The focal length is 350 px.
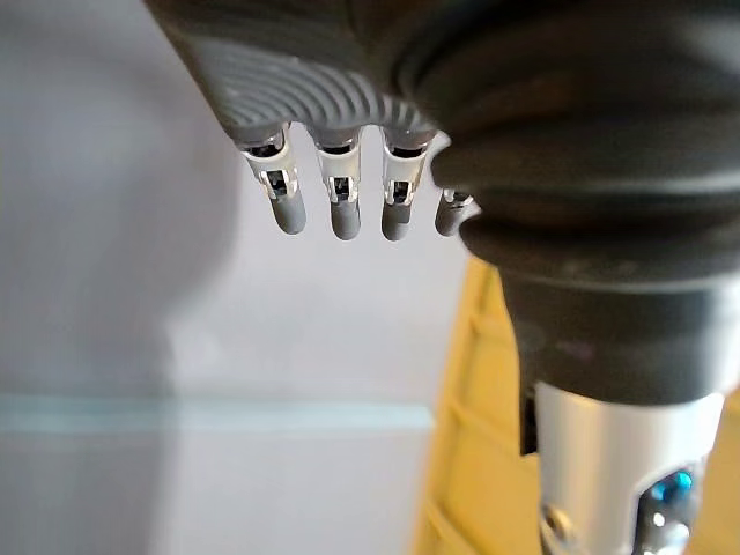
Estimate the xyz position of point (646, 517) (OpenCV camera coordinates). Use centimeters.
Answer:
(3.6, 3.1, 4.7)

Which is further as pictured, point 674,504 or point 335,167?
point 335,167

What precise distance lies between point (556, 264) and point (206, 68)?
8.5 centimetres

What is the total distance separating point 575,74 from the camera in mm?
39

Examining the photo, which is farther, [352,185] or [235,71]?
[352,185]

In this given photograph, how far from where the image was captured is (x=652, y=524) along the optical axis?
0.154ft

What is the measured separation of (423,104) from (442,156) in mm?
11

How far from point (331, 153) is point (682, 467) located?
0.433 ft

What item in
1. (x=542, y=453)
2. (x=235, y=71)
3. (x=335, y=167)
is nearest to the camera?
(x=542, y=453)

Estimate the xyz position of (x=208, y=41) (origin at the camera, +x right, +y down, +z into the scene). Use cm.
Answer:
(-3.4, -4.9, 7.0)

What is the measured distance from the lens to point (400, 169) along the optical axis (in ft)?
0.46

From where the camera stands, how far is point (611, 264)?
0.04 meters

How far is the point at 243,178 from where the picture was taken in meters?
0.68

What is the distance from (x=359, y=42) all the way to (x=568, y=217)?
48mm

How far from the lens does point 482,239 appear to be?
0.185ft

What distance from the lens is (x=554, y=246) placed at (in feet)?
0.15

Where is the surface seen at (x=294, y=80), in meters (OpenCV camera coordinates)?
(-0.021, -0.050, 0.085)

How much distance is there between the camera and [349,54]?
0.223 ft

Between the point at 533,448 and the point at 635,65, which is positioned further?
the point at 533,448

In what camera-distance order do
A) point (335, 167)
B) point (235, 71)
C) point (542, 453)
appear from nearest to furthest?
1. point (542, 453)
2. point (235, 71)
3. point (335, 167)

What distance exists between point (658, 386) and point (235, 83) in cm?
10.4

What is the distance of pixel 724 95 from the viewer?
0.04 metres

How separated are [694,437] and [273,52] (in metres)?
0.10
